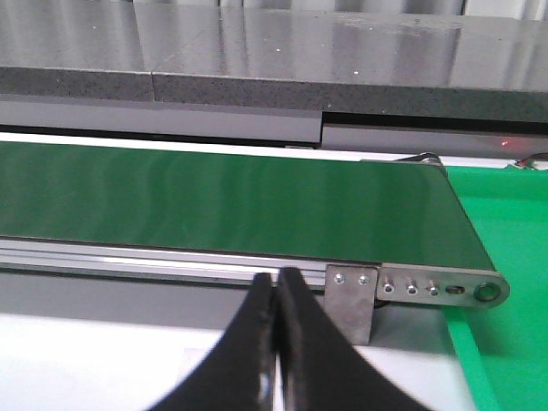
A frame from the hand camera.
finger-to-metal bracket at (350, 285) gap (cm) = 18
